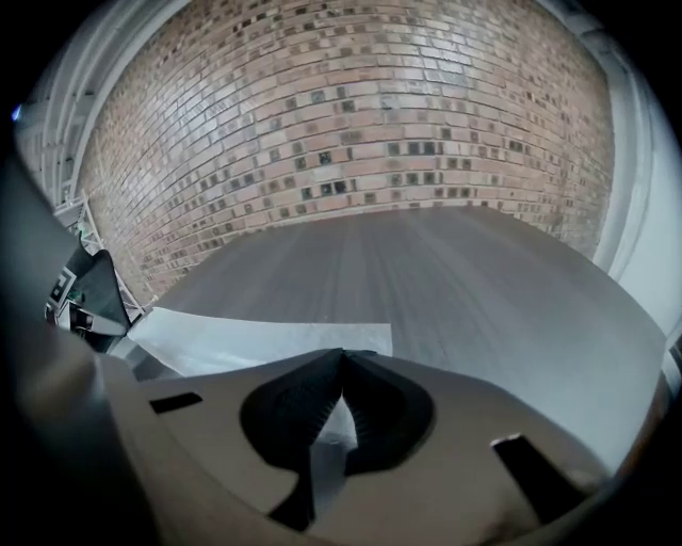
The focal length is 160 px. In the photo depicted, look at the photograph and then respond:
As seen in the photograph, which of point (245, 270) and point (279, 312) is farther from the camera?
point (245, 270)

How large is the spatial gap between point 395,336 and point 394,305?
0.151ft

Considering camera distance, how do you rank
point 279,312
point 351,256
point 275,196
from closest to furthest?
point 279,312 < point 351,256 < point 275,196

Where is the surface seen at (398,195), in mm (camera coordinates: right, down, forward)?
(218, -281, 573)

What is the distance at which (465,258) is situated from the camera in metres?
0.251

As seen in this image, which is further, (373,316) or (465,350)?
(373,316)

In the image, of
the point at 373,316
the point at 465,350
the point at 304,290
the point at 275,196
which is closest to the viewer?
the point at 465,350

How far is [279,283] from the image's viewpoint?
0.281 m

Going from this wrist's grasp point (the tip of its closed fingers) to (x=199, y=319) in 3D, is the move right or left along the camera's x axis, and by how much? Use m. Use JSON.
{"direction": "left", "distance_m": 0.244}

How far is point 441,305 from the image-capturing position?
179mm

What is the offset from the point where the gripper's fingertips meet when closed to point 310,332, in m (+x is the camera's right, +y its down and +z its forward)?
(-0.031, 0.024, 0.075)

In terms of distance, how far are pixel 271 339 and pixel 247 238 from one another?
559 mm

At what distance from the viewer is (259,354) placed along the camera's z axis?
0.522ft

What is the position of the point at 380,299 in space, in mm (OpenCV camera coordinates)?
(53, 42, 210)

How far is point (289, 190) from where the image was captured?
0.585m

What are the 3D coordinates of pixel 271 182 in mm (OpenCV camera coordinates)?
(-286, -343, 570)

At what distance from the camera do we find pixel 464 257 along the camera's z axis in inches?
10.04

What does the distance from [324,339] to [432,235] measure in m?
0.341

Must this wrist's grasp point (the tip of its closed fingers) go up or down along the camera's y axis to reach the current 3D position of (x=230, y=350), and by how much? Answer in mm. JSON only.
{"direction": "down", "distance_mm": 52}

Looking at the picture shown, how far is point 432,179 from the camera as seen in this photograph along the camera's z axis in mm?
524

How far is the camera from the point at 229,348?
6.61 inches

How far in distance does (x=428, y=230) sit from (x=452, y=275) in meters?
0.198

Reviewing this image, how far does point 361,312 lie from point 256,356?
0.137 meters

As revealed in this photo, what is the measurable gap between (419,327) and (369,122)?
639 millimetres

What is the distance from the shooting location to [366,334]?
167 millimetres

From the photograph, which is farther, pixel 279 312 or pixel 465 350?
pixel 279 312

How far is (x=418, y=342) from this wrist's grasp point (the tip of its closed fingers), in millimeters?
97
